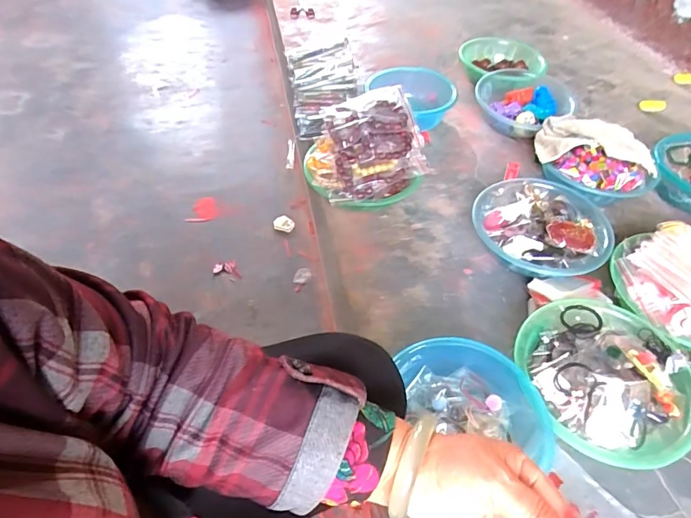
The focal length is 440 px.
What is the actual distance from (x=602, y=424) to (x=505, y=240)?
12.79 inches

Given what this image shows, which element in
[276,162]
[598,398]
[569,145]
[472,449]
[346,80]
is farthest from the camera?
[276,162]

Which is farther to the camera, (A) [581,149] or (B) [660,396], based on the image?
(A) [581,149]

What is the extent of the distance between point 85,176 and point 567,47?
1.573 meters

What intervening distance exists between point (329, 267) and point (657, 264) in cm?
54.1

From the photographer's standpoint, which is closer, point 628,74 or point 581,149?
point 581,149

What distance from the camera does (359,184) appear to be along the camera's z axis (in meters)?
0.810

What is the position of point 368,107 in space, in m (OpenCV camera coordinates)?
(0.043, -0.279, 0.813)

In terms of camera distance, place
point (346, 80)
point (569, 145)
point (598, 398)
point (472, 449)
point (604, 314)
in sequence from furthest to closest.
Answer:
point (346, 80), point (569, 145), point (604, 314), point (598, 398), point (472, 449)

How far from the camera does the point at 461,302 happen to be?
0.759 metres

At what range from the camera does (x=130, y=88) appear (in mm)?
1624

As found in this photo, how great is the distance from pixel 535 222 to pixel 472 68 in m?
0.625

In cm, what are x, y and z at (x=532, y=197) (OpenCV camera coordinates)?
(34.0, -11.1, 80.2)

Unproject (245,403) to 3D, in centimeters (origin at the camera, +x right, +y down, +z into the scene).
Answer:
(-6.9, 9.9, 30.3)

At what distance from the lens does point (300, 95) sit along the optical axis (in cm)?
109.1

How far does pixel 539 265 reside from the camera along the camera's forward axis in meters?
0.739

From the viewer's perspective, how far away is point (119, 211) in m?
1.115

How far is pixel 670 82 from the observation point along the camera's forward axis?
130.5 cm

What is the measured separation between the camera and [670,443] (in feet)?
1.820

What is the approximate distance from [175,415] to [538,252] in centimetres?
63.8

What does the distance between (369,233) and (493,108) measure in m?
0.482

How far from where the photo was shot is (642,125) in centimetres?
116.4

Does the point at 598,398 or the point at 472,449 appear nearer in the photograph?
the point at 472,449
